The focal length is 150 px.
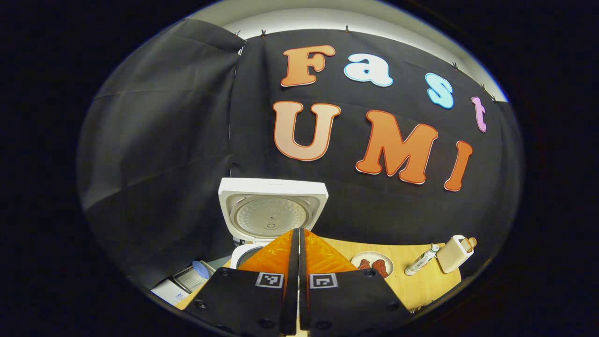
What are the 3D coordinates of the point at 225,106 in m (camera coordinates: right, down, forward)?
(-0.426, -0.417, 0.711)

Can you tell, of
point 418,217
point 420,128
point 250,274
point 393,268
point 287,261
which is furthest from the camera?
point 418,217

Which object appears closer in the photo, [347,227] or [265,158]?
[347,227]

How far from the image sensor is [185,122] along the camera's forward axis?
1.600 ft

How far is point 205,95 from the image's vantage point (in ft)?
1.78

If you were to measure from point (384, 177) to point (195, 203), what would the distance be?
3.034ft

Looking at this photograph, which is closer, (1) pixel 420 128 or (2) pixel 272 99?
(1) pixel 420 128

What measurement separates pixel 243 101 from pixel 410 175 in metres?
0.97

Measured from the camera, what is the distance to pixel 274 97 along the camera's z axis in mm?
690

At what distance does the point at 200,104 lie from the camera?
53.2cm

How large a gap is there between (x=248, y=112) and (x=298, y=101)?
12.01 inches

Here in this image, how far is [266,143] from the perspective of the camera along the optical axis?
799 millimetres

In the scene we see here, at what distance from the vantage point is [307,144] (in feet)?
2.24

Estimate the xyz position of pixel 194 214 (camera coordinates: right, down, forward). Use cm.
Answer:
(-55.8, 26.1, 62.5)

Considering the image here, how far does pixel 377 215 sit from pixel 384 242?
22.5 cm

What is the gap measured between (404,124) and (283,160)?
0.61m

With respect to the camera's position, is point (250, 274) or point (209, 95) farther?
point (209, 95)

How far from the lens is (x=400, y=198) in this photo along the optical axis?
0.57 m

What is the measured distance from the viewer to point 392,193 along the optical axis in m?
0.58

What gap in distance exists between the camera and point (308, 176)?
0.71 m

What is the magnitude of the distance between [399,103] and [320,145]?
428mm

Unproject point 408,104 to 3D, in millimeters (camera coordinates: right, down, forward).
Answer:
(468, -323, 454)

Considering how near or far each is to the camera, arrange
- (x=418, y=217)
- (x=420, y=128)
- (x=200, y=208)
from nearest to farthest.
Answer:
(x=420, y=128) → (x=418, y=217) → (x=200, y=208)
